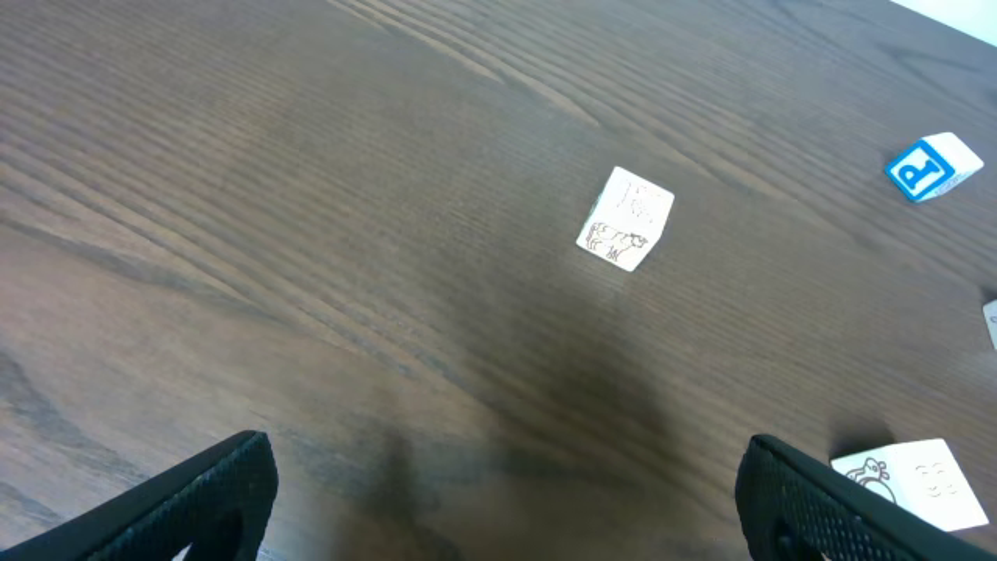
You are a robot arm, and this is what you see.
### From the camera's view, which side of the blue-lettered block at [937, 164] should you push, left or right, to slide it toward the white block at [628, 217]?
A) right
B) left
A)

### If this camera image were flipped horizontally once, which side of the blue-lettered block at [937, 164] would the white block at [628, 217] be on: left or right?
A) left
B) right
B)

